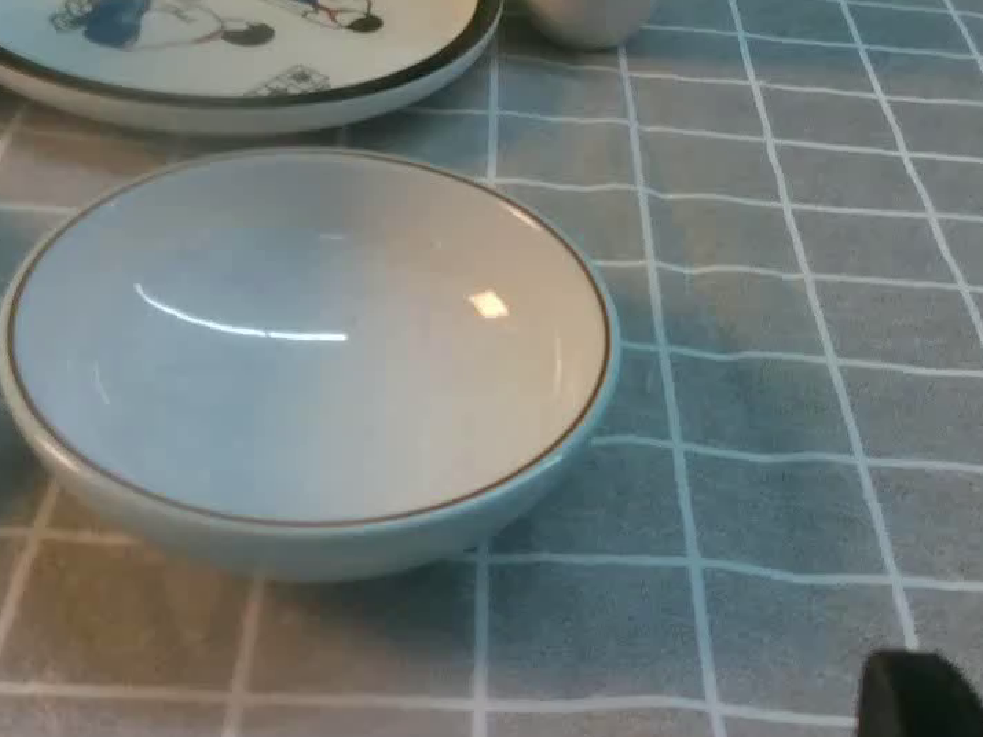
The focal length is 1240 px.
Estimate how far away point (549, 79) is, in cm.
45.5
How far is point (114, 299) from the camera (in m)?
0.296
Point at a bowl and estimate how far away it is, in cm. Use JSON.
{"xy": [308, 354], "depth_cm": 31.5}
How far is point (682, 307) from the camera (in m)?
0.368
